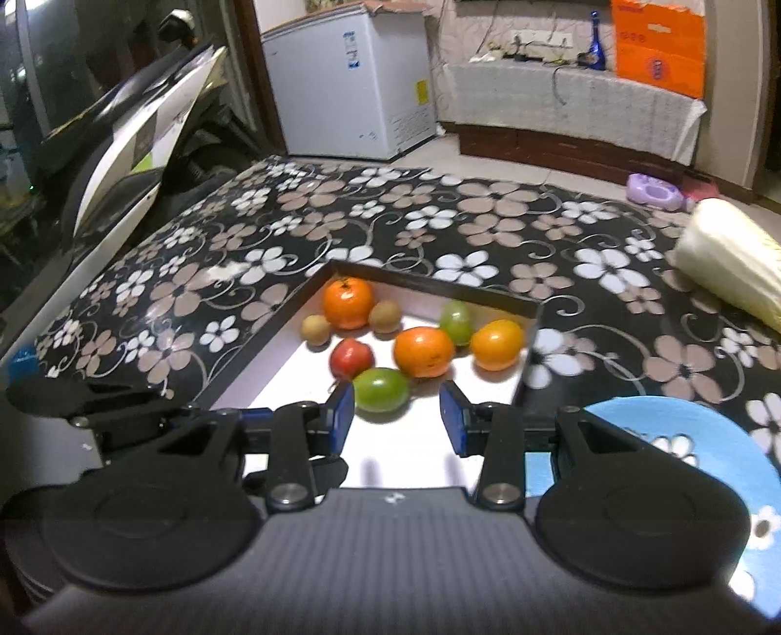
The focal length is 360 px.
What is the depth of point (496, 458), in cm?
6.9
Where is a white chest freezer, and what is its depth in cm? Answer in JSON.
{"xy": [351, 74], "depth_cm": 157.3}
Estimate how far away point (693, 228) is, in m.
0.242
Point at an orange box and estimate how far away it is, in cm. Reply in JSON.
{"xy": [647, 53], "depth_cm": 95.1}
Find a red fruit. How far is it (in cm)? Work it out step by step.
Pixel: (351, 358)
Edges: (330, 370), (368, 346)
Span in the image = √((368 - 330)² + (370 - 346)²) = 45 px
True span ≈ 3.0 cm
Depth = focal length × true span / span in the image = 360 × 3.0 / 45 = 24.0 cm
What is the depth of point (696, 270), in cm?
25.2
